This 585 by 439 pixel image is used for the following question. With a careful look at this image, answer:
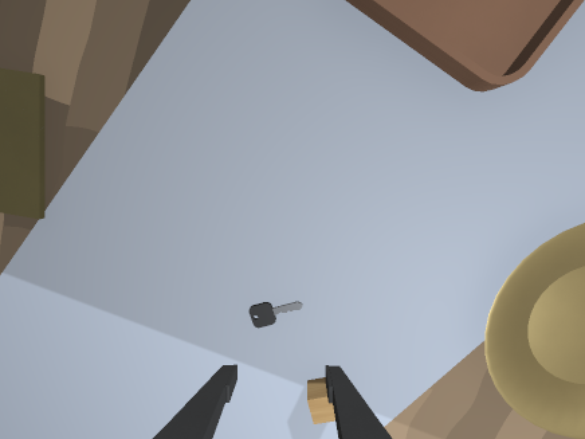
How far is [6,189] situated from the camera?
24.3cm

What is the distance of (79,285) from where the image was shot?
0.261 m

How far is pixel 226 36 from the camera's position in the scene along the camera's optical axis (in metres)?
0.218

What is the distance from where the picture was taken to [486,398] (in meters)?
0.261

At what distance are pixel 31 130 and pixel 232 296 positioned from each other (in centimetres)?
19.3

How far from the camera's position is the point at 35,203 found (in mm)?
244

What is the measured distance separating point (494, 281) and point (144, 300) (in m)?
0.274

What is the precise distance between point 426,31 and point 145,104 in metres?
0.192

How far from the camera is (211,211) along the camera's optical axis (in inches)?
9.55

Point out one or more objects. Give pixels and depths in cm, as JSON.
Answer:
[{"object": "cube", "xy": [320, 402], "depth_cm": 24.5}, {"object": "plate", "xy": [566, 330], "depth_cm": 24.1}]

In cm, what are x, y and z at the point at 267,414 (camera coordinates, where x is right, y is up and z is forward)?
(-2.1, -16.7, 27.5)

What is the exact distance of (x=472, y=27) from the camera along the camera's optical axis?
20.6 centimetres

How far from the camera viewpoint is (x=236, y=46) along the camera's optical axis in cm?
21.9

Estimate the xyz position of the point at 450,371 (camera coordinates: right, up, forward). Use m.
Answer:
(0.126, -0.122, 0.258)

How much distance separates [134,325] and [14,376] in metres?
0.128
